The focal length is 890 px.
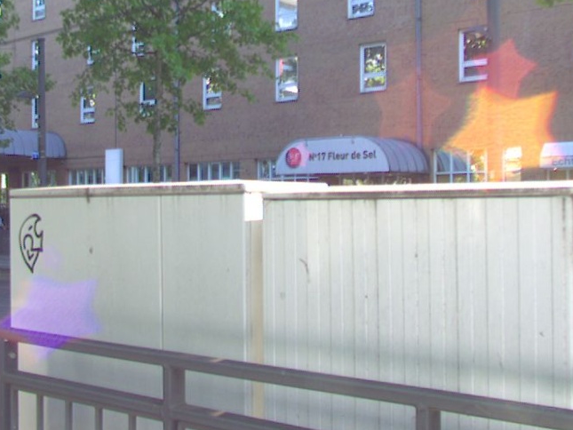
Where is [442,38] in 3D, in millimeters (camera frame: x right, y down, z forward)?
(5259, -5879, 31264)

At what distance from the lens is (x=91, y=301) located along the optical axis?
1655 centimetres

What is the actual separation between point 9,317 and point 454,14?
2173 cm

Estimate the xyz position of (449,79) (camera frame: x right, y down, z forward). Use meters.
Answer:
(5.46, -4.52, 31.18)

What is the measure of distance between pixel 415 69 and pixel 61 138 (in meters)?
19.2

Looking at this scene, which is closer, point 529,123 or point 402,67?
point 529,123

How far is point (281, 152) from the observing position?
35271 millimetres

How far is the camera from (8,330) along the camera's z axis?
11.9 m

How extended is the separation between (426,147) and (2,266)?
29442mm

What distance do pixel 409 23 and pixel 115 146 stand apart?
15412 millimetres

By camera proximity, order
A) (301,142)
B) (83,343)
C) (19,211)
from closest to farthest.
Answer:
(19,211)
(83,343)
(301,142)

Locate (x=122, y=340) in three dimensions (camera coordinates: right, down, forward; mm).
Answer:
(-2116, 1564, 11191)

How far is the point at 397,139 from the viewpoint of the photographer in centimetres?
3230

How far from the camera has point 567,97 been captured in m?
28.9

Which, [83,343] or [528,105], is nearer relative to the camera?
[83,343]

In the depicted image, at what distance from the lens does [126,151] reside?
40401 mm

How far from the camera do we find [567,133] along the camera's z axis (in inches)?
1136

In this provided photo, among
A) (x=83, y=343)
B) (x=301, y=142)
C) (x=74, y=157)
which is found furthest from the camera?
(x=74, y=157)

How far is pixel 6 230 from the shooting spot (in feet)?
9.56

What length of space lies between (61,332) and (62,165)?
32389 millimetres

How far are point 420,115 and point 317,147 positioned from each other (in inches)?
152

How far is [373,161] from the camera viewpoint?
29.6m

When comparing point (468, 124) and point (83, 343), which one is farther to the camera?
point (468, 124)
